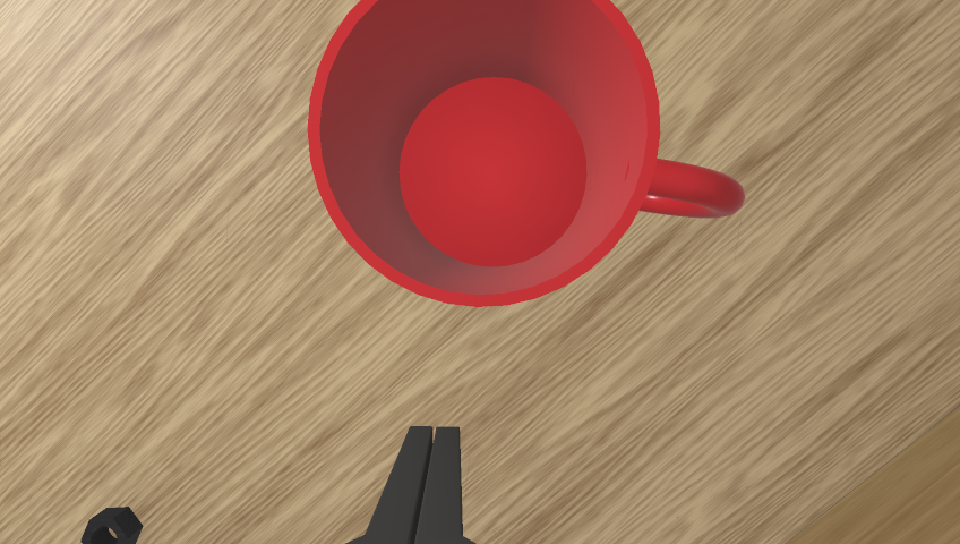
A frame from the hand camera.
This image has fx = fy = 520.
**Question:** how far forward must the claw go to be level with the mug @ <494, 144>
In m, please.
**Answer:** 0.105 meters

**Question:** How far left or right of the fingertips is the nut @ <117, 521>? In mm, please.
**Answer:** left by 151 millimeters

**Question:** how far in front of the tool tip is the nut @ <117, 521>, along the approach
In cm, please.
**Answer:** 9.9 centimeters

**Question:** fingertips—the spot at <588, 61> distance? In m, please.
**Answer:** 0.114 meters

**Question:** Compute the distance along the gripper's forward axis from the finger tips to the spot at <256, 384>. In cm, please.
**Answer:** 10.9 centimeters

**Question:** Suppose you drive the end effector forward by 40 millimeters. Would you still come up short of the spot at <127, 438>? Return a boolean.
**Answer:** true

